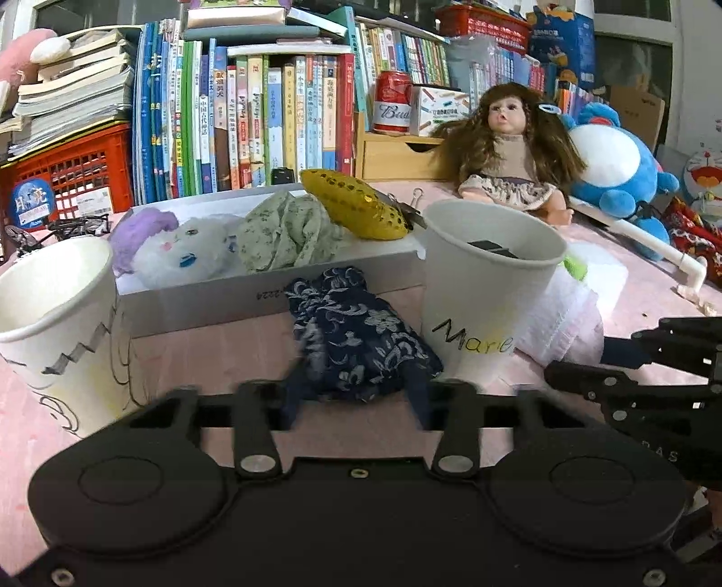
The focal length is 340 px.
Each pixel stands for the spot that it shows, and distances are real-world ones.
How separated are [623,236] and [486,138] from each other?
30.2 centimetres

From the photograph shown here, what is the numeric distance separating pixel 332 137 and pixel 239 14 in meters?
0.28

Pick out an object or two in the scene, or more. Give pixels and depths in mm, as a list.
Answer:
- green flowered cloth [289,230]: 241 mm
- white plush [190,253]: 233 mm
- dark blue flowered cloth [361,334]: 160 mm
- grey box [226,298]: 206 mm
- yellow sequin pouch [357,208]: 291 mm
- blue plush [618,167]: 384 mm

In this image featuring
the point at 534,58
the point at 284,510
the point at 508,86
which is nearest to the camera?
the point at 284,510

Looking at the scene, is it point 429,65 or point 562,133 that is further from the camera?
point 429,65

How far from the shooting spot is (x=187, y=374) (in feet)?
0.57

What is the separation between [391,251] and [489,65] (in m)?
0.54

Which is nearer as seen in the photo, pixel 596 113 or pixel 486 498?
pixel 486 498

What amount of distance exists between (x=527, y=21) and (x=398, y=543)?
1036mm

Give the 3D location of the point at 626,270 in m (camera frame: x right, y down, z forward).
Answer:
(0.241, -0.012, 0.234)

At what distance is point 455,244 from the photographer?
0.13 m

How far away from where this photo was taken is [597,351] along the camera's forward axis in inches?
6.60

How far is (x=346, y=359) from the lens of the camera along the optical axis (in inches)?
6.00

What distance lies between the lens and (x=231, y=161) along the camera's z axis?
1.608 feet

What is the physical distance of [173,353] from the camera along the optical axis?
18.6 centimetres

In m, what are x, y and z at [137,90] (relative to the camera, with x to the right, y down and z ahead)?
(-0.319, -0.279, 0.347)

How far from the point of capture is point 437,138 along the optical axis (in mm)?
581

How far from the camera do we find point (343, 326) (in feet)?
0.54
